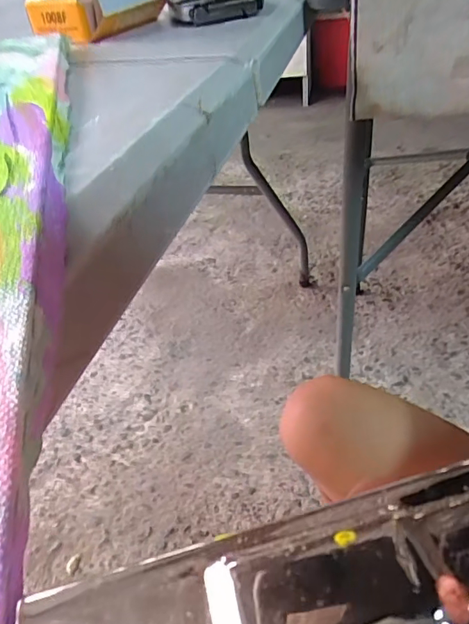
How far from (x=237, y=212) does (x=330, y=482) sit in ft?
4.707

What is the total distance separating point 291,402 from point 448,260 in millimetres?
1107

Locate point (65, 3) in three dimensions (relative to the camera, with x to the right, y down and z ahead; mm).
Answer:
(-135, -245, 393)

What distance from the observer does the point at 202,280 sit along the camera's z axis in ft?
4.676

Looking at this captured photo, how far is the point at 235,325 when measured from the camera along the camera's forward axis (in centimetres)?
124.6

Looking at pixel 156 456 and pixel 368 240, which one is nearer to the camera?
pixel 156 456

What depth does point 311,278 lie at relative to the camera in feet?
4.547

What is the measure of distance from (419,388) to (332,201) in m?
0.926

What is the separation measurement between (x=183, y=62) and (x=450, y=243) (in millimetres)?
1308

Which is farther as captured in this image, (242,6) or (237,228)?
(237,228)

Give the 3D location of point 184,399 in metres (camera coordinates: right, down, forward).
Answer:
(-0.109, 0.190, 1.059)

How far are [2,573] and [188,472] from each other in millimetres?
888

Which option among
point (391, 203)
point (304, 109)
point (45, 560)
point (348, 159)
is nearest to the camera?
point (348, 159)

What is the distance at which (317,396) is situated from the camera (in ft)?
1.437

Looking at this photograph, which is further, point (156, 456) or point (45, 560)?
point (156, 456)

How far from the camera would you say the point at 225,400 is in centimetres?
104.8

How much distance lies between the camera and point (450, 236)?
148.0 centimetres

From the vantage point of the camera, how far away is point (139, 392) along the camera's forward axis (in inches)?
43.40

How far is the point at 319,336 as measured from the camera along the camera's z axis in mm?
1184

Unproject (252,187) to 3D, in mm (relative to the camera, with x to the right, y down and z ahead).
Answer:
(43, -307, 1217)

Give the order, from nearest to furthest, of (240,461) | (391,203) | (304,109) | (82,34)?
(82,34) < (240,461) < (391,203) < (304,109)

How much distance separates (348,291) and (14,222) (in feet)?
2.064

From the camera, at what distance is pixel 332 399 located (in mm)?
433
